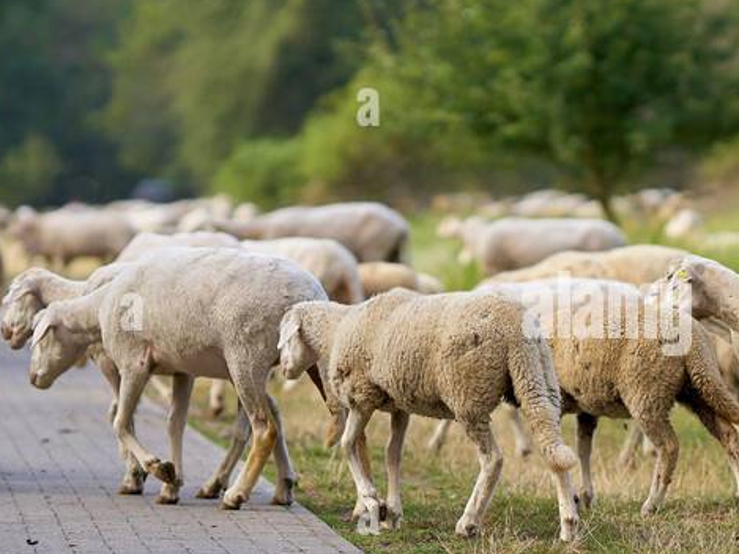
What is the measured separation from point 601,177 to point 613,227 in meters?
6.89

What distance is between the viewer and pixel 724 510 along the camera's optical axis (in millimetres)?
13689

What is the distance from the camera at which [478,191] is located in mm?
68872

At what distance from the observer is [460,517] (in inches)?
522

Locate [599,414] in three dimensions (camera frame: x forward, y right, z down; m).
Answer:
(13.57, 1.40, 0.84)

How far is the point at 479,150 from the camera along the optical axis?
35940mm

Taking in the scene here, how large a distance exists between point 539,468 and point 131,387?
3338 mm

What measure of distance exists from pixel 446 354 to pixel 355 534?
1.18 m

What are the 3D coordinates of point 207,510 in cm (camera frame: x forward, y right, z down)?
(1383, -99, 144)

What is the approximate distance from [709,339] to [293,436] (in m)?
5.84

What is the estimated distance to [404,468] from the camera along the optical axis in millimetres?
16704

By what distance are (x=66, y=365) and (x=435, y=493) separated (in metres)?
2.64

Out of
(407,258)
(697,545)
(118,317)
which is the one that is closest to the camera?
(697,545)

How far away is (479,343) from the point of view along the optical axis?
1229 cm

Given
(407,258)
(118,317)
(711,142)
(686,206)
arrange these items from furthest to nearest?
1. (686,206)
2. (711,142)
3. (407,258)
4. (118,317)

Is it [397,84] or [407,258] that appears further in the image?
[397,84]

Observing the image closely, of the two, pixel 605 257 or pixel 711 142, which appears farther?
pixel 711 142

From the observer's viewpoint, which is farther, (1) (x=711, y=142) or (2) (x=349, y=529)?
(1) (x=711, y=142)

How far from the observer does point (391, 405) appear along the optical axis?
507 inches

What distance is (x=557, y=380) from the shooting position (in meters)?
12.5

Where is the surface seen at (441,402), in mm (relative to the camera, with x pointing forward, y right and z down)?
(12516, 403, 699)

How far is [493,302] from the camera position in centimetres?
1235

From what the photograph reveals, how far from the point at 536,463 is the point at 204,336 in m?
3.53
